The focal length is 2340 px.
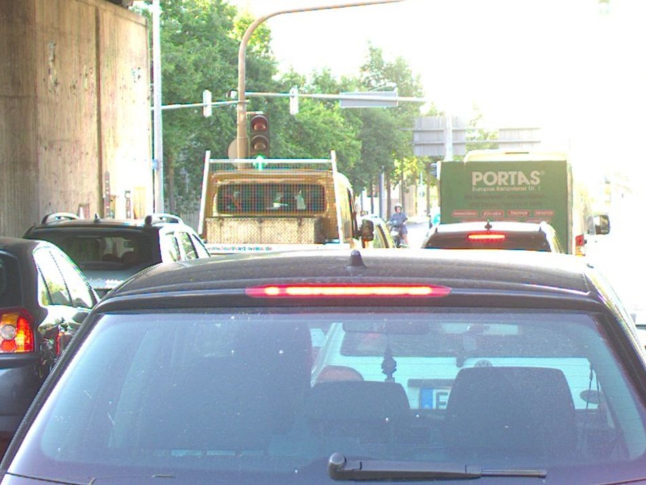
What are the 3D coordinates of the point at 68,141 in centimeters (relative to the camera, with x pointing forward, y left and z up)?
(3140, 339, 133)

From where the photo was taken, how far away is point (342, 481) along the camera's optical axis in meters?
4.31

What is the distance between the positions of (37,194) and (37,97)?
126 centimetres

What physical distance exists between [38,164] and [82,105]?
2.01 meters

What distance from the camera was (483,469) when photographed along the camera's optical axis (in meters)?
4.48

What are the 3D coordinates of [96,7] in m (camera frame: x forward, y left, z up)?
(33.24, 3.18, 3.30)

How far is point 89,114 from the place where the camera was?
32.7 meters

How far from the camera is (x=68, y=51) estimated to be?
3151 cm

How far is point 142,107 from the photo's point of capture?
36.2 m

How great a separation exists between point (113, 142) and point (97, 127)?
100 cm

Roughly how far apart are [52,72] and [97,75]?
254cm

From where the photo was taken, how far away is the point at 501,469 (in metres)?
4.47

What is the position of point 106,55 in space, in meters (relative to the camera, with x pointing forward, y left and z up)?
(33.87, 3.11, 2.68)

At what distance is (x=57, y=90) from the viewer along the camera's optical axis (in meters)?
30.9

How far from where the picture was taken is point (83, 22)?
106 ft

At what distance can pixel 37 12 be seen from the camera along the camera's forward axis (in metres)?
30.5
